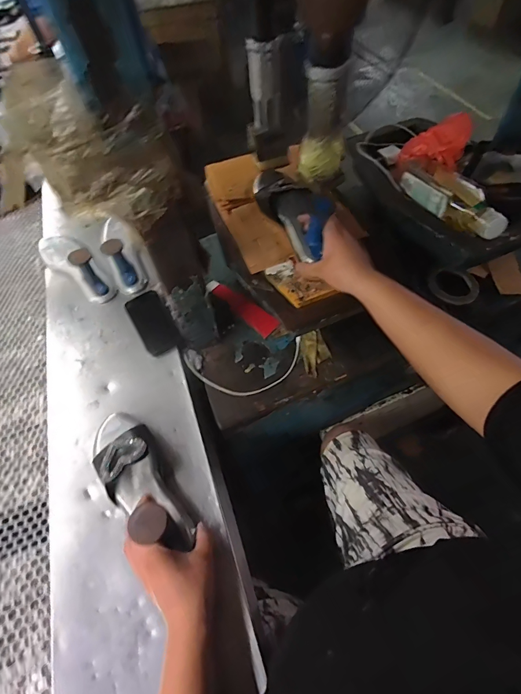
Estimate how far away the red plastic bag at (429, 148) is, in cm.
69.5
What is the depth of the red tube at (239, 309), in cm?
75.6
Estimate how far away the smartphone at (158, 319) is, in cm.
69.9
